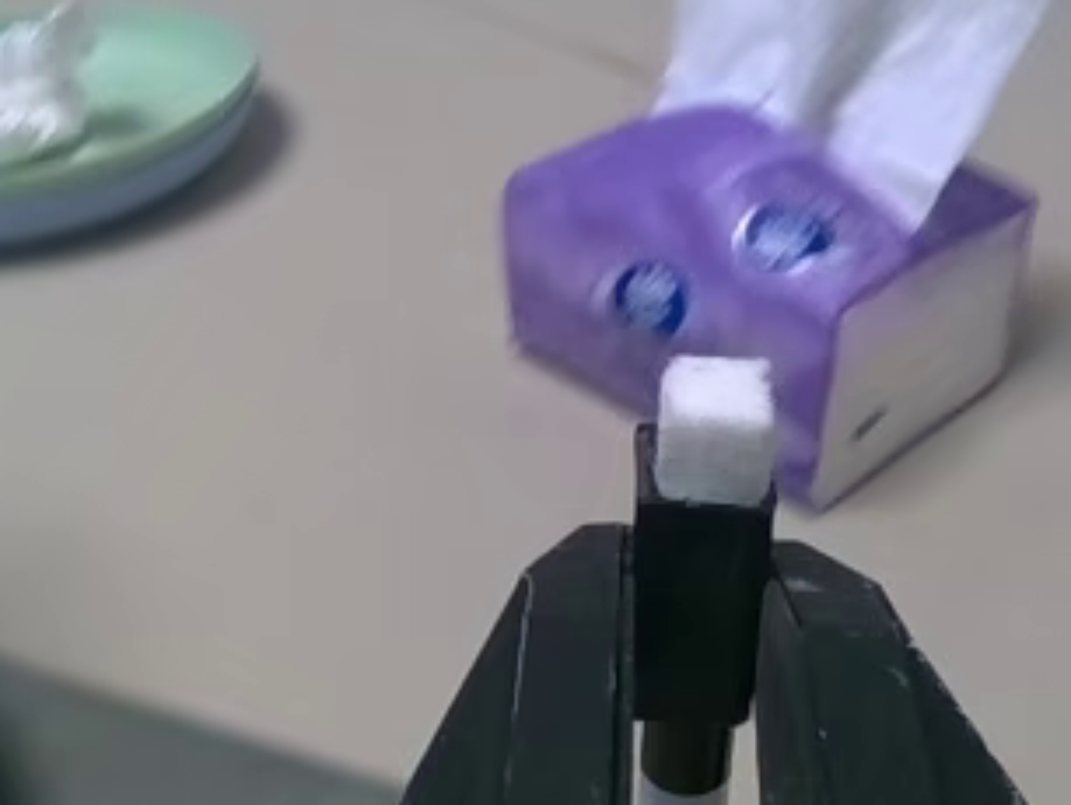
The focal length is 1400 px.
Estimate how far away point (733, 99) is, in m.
0.39
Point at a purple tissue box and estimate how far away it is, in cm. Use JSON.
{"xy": [694, 225], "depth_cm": 37.0}
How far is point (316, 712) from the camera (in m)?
0.33
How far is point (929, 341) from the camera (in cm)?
38.1
